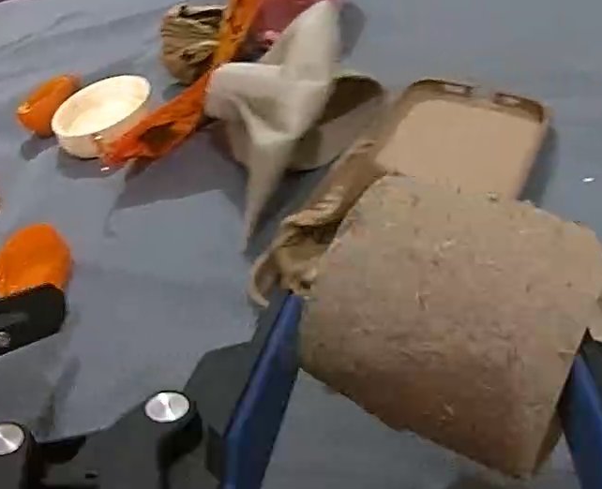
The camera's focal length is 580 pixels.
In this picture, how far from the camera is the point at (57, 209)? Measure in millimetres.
278mm
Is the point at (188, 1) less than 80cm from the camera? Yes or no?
Yes
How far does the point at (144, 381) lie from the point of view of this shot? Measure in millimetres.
200mm
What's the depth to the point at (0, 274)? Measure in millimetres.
239mm
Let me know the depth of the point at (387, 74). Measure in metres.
0.299m
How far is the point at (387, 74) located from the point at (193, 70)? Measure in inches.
4.5in
